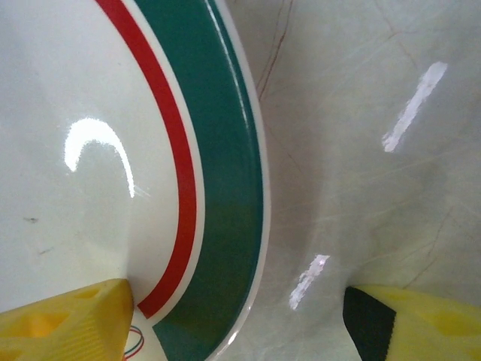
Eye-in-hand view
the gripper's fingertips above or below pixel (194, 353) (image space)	Above.
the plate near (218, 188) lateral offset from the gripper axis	Left 0.6 centimetres.
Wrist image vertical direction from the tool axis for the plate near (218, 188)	Up.
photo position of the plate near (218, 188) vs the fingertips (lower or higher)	Higher.
